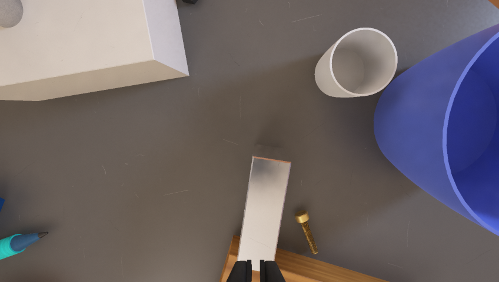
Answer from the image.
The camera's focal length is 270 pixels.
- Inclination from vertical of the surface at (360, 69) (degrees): 90 deg
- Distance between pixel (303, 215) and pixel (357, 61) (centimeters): 13 centimeters
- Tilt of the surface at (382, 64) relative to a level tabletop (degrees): 89 deg
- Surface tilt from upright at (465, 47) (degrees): 2 deg
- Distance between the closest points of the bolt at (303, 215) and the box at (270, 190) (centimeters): 2 centimeters
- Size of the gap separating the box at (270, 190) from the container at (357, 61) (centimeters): 6 centimeters
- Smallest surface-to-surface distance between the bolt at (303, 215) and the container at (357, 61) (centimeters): 10 centimeters
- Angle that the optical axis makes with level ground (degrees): 83 deg
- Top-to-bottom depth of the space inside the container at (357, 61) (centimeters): 5 centimeters
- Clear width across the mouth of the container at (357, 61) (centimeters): 4 centimeters
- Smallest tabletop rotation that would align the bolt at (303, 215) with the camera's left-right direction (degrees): 70 deg
